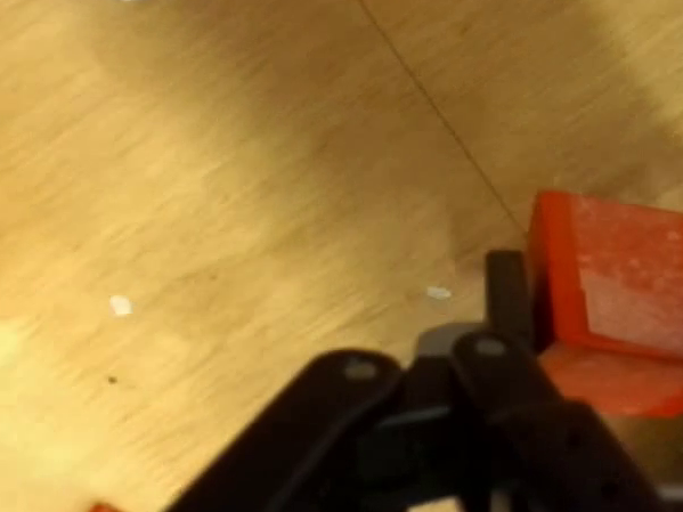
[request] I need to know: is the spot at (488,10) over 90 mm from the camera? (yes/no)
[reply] yes
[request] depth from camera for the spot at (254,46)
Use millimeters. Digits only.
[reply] 210
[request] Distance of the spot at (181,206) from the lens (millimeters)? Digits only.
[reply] 223
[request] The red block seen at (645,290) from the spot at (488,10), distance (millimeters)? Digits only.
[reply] 86
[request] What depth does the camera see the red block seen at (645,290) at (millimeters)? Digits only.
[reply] 154
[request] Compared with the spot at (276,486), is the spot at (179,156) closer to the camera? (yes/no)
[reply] no
